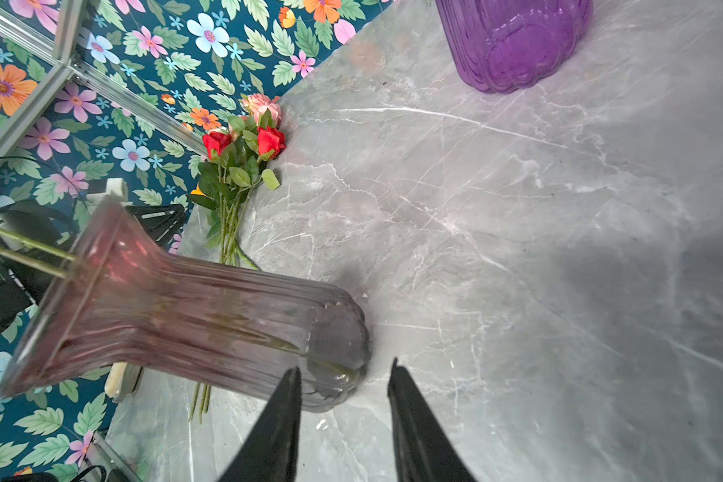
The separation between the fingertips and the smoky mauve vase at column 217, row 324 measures 117 mm.
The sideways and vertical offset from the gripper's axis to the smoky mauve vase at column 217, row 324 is 77 mm to the left and 49 mm down.
